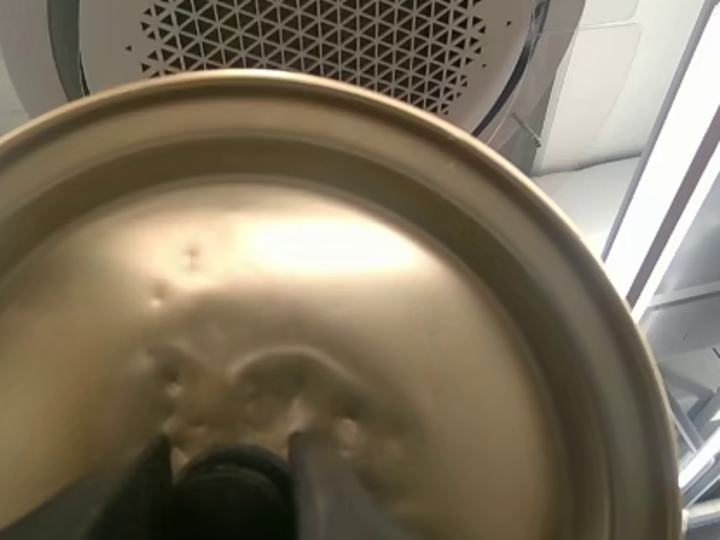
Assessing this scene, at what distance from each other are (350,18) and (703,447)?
433.4 centimetres

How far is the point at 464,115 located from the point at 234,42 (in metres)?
0.521

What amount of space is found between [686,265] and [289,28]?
208.9 cm

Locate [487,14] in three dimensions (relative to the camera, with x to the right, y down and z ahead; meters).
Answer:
(0.232, -0.470, 1.280)

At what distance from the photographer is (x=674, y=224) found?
2042 mm

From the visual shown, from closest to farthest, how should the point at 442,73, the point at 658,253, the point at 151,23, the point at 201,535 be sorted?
the point at 201,535, the point at 151,23, the point at 442,73, the point at 658,253

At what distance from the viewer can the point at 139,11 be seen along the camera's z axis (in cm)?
106.8

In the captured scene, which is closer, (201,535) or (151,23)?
(201,535)

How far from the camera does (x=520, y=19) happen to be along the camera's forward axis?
131.4cm

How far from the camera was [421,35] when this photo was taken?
1256mm

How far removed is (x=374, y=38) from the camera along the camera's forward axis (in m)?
1.228

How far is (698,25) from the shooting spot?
1.548 meters

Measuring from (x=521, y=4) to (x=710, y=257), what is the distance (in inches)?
71.00

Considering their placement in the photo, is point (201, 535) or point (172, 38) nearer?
point (201, 535)

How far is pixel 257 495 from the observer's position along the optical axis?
0.116 meters

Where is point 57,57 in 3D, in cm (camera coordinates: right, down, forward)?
(-50.6, -35.6, 110.9)

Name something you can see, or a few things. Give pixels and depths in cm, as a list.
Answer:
- black knob (227, 528): 11.5 cm

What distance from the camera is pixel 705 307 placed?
2.945m
